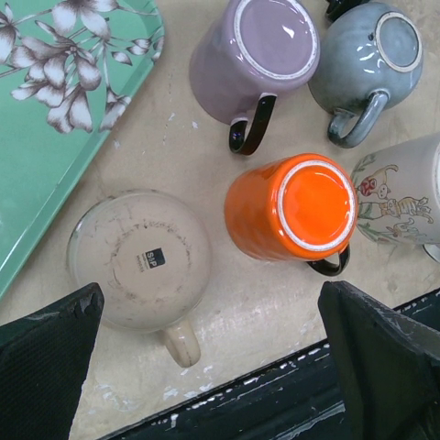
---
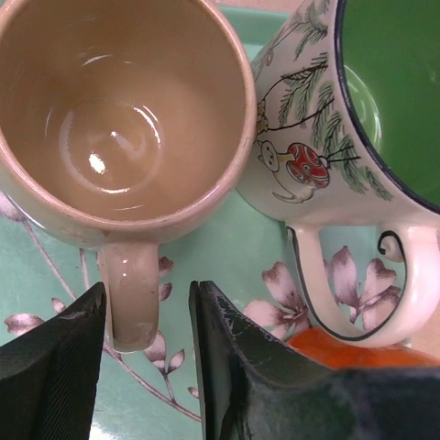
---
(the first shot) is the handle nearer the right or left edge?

right

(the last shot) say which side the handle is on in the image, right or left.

left

